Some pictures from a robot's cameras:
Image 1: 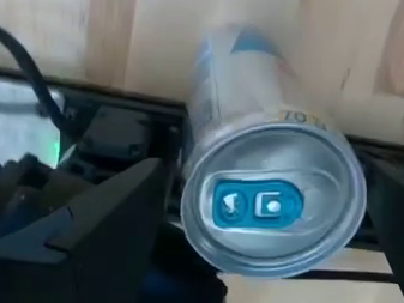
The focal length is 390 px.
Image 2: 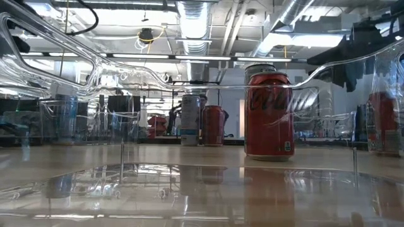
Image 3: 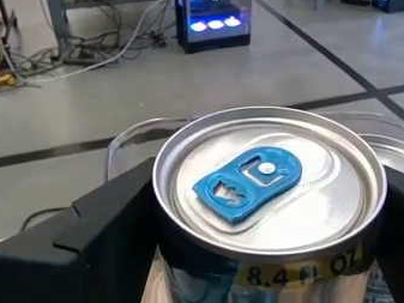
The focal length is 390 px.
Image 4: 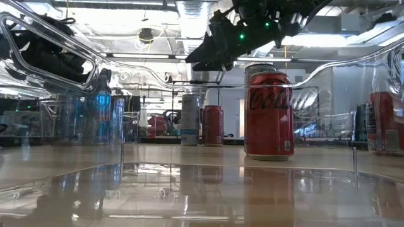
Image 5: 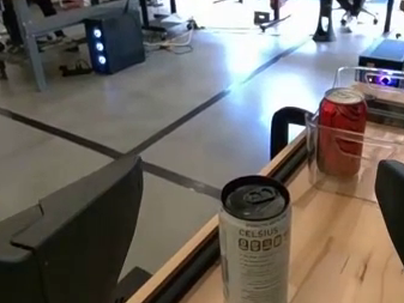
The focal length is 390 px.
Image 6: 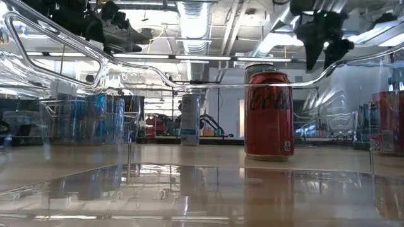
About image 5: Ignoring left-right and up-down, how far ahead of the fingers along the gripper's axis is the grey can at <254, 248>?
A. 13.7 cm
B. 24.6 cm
A
